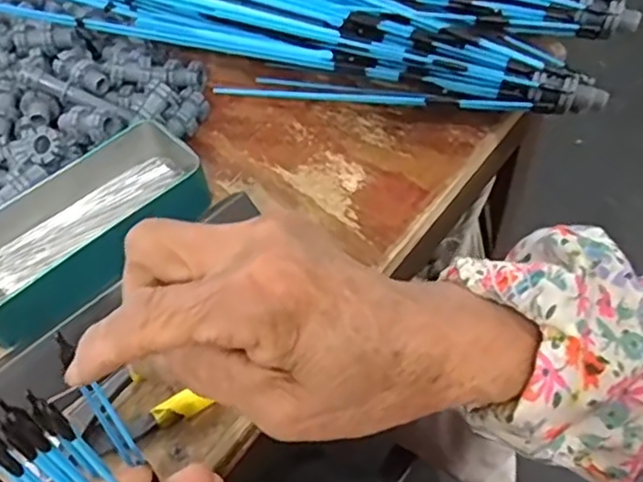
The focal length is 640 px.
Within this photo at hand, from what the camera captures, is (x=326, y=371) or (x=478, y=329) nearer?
(x=326, y=371)

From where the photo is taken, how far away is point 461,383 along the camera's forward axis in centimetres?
21.5

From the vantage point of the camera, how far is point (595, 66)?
1595 mm

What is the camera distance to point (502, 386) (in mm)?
222

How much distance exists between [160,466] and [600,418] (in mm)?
199

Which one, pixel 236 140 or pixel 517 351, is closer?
pixel 517 351

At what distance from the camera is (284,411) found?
196 mm

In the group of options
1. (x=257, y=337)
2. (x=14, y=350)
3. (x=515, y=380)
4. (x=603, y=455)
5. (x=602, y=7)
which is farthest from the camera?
(x=602, y=7)

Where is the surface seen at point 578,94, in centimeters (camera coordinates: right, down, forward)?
(15.4, -8.8, 38.4)

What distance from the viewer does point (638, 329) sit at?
0.24m

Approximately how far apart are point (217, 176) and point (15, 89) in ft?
0.51

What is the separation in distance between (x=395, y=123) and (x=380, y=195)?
0.07 metres

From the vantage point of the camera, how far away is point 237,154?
43.4 centimetres

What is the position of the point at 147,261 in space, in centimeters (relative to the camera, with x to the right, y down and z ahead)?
(-5.8, 0.7, 21.3)

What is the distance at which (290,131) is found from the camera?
1.455 feet

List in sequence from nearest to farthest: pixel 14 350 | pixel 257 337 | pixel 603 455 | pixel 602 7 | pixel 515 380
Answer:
1. pixel 257 337
2. pixel 515 380
3. pixel 603 455
4. pixel 14 350
5. pixel 602 7

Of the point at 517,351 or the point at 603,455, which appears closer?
the point at 517,351

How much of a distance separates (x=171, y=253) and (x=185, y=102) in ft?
0.83

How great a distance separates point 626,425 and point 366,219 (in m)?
0.19

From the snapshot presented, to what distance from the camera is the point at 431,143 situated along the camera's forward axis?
0.43 m

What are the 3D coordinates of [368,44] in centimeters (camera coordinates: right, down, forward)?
(3.0, -12.7, 41.0)

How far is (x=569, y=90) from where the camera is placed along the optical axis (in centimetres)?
38.2

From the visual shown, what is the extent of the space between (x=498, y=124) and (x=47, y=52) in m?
0.32
